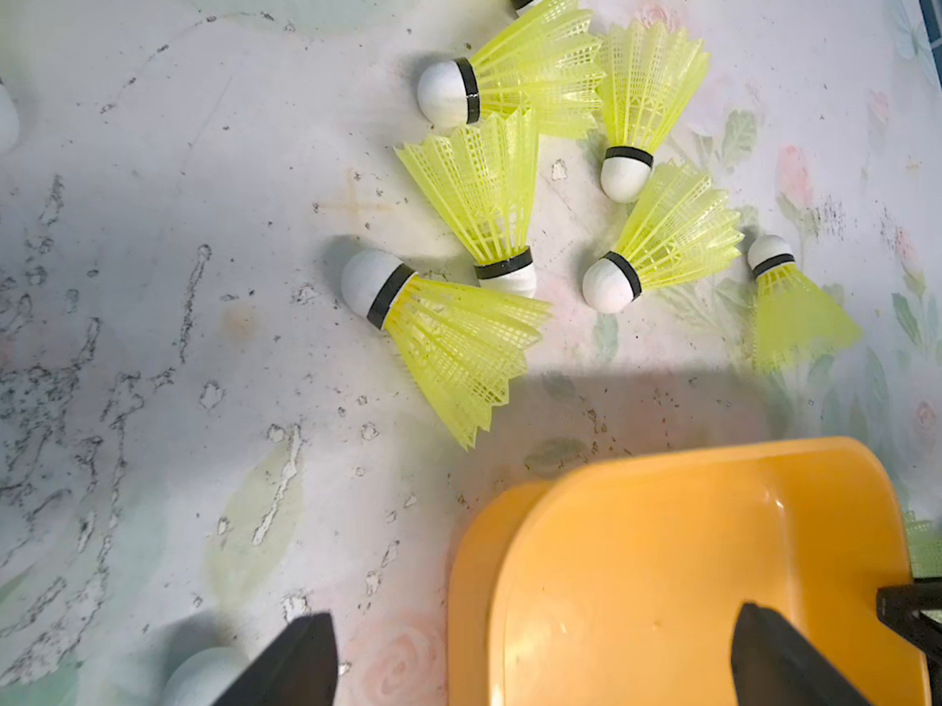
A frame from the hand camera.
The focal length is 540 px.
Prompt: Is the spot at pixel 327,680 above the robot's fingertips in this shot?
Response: no

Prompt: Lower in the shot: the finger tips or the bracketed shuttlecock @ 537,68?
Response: the finger tips

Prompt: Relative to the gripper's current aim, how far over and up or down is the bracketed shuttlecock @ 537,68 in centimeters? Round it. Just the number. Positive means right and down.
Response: [0, -7]

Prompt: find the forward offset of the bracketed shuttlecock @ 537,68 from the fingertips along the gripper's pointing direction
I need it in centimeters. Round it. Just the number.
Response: 20

